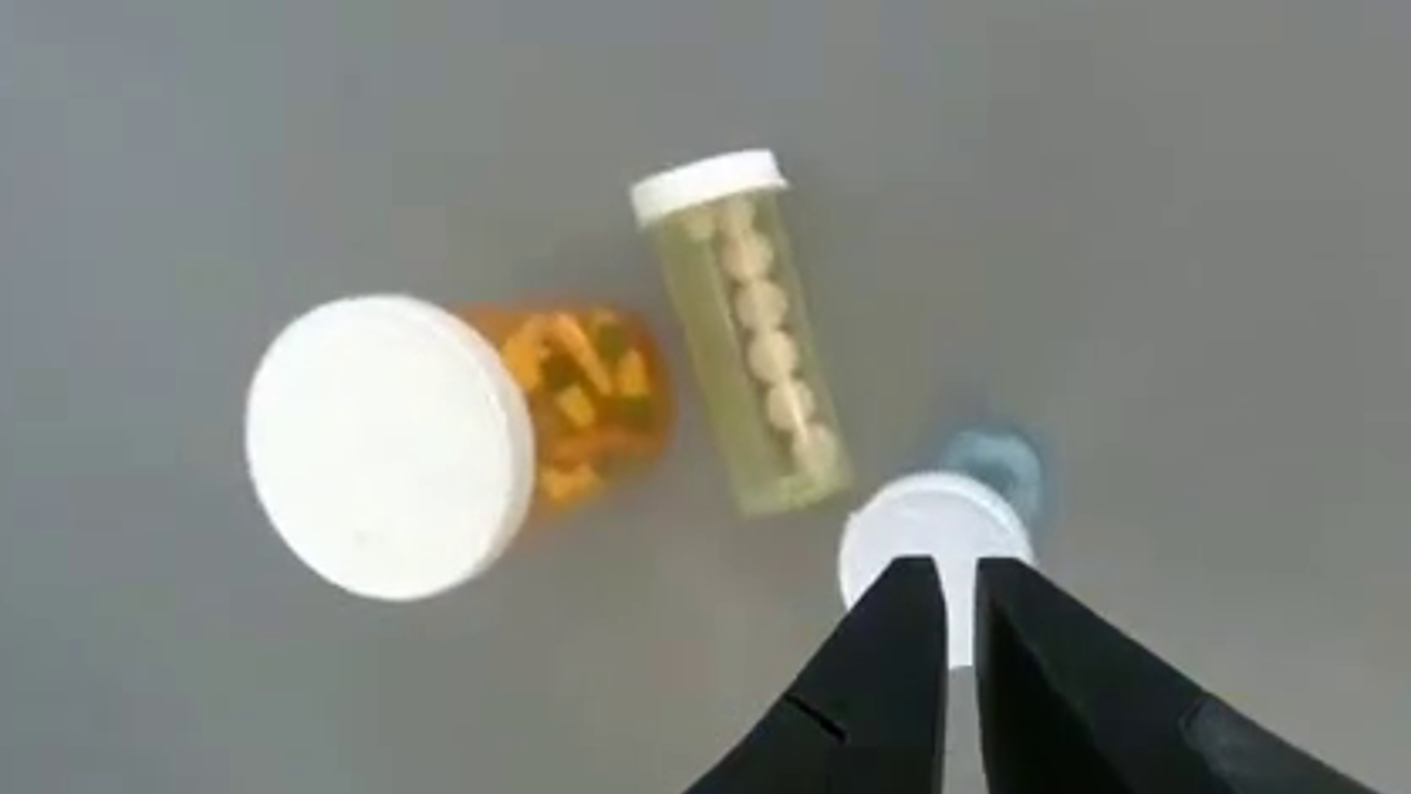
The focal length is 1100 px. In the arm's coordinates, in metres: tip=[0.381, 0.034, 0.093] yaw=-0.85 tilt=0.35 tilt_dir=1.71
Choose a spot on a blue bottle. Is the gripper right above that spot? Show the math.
Blue bottle: pixel (946, 518)
Spot straight below the gripper: (1085, 451)
Offset right in the image ≈ -0.015 m
Offset up in the image ≈ -0.004 m
Image right, in the arm's axes = (cos(yaw), sin(yaw)) = (cos(-0.85), sin(-0.85)) = (0.660, -0.751)
Image up, in the arm's axes = (-sin(yaw), cos(yaw)) = (0.751, 0.660)
Move = offset right · image right + offset up · image up = -0.015 · (0.660, -0.751) + (-0.004) · (0.751, 0.660) = (-0.013, 0.009) m
New position = tip + move = (0.381, 0.034) + (-0.013, 0.009) = (0.368, 0.043) m
Length of the move = √((-0.013)² + 0.009²) = 0.016 m
Lined up (within 0.02 m)? 0.016 < 0.02, so yes
